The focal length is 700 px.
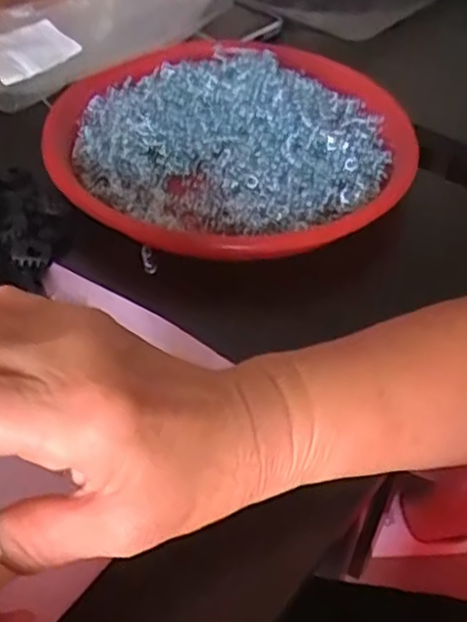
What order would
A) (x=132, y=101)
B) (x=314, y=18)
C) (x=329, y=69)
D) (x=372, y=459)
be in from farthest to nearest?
(x=314, y=18) > (x=329, y=69) > (x=132, y=101) > (x=372, y=459)

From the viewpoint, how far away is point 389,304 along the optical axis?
0.584m

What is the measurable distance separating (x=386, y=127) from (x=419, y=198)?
2.14 inches

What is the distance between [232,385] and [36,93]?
310 millimetres

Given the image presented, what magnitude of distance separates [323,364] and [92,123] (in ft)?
0.955

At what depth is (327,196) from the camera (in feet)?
1.436

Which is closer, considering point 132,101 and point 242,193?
point 242,193

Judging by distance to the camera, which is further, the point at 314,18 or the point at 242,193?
the point at 314,18

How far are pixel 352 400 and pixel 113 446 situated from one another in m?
0.099

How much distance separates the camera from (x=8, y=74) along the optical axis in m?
0.460

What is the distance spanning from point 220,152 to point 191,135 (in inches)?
0.87

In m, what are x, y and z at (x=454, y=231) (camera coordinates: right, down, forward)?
(0.165, -0.059, 0.516)

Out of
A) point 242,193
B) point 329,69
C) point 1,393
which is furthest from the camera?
point 329,69

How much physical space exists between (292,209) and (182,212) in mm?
69

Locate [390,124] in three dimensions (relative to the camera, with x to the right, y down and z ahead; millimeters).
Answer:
(110, -129, 490)

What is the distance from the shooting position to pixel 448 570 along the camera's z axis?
1.034 metres

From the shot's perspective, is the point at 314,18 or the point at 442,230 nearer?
the point at 442,230

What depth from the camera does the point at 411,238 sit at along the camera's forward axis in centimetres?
53.1

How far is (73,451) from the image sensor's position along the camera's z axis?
0.207m

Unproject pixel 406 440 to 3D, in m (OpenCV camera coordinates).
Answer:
(0.071, 0.053, 0.278)

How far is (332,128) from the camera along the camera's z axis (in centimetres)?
47.5

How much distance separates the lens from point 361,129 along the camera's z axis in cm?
48.7

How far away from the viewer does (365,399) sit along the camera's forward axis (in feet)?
0.868
